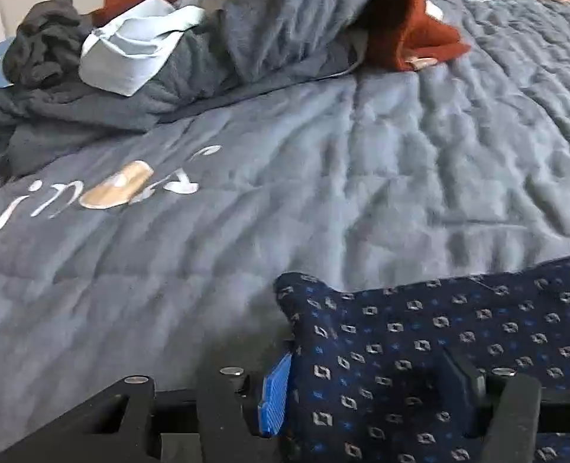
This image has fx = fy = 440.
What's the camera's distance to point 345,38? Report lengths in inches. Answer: 16.5 in.
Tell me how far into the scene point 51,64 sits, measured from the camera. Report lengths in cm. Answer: 36.6 cm.
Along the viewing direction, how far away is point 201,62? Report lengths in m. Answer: 0.375 m.
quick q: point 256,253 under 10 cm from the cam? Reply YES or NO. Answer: NO.
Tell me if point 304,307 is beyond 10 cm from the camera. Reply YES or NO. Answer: YES.
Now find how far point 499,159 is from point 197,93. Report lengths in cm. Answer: 26.7 cm.
